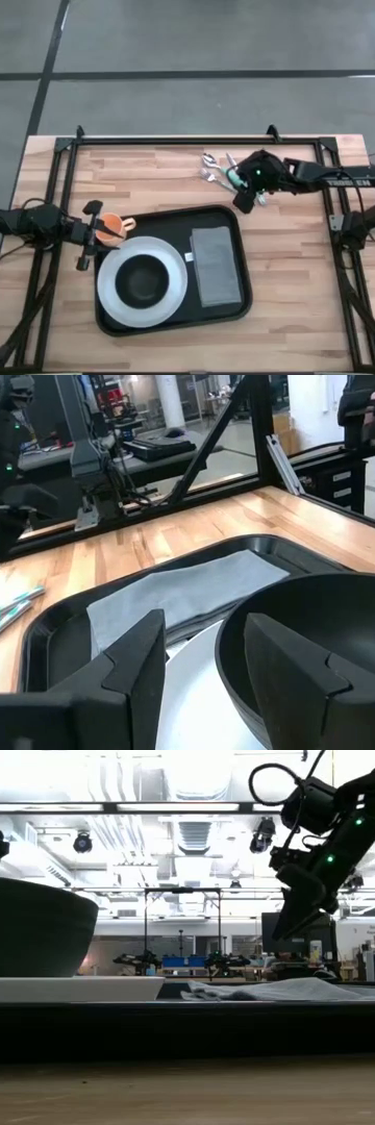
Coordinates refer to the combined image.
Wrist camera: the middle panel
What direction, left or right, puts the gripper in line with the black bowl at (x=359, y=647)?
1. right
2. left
1
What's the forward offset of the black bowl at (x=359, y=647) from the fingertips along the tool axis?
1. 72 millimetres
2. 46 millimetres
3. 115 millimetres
3
